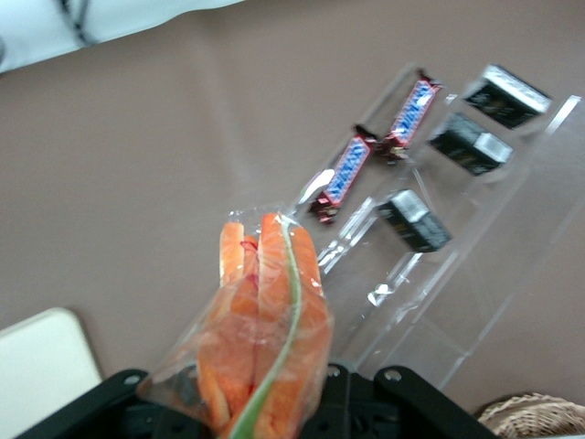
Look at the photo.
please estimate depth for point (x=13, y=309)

48.8 centimeters

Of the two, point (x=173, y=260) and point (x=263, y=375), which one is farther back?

point (x=173, y=260)

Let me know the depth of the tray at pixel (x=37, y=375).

47.9 centimeters

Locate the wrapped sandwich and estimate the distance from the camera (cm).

I don't see a wrapped sandwich.

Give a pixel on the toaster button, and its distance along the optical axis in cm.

I can't find the toaster button in this picture.

